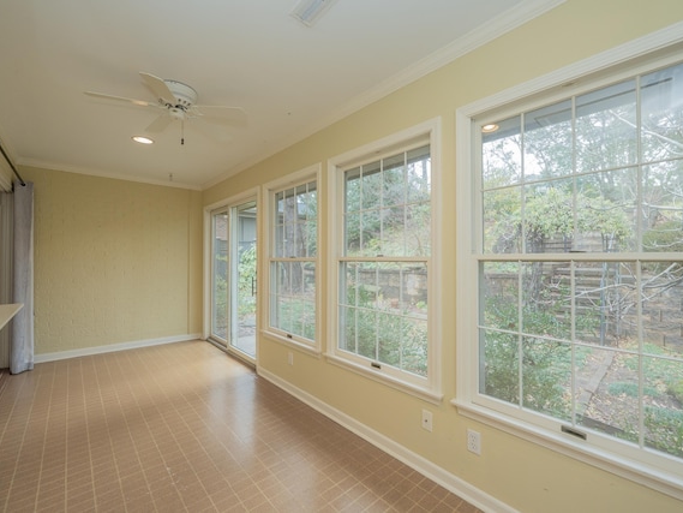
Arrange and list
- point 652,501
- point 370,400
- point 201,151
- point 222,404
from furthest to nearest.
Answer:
point 201,151 > point 222,404 > point 370,400 > point 652,501

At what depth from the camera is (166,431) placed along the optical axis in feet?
8.09

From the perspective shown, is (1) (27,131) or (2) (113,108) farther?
(1) (27,131)

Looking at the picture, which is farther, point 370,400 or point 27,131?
point 27,131

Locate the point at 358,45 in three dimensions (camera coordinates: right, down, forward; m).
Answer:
(0.10, -1.23, 1.85)

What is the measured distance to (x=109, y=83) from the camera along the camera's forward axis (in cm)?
220

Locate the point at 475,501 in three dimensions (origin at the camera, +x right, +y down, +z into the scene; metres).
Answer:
(0.74, 1.34, 1.74)

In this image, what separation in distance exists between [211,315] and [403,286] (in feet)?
13.1

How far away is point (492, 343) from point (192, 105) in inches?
98.0

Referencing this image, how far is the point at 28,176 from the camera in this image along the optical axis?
3988mm

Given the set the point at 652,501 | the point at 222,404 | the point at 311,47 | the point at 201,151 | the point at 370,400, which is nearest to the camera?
the point at 652,501

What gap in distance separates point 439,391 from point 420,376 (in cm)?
19

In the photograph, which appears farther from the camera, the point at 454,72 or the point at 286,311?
the point at 286,311

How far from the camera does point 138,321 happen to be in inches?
189

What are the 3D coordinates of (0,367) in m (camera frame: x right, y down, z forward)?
(-4.02, 1.30, 3.73)

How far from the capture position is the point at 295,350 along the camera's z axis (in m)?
3.15

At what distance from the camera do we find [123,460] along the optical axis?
2115mm

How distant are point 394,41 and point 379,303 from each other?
169 cm

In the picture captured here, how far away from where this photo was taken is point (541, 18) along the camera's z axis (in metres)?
1.54

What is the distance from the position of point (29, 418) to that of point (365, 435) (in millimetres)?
2777

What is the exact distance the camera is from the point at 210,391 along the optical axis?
3227mm

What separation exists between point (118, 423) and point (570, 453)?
3115mm

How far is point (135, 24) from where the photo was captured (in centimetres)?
167
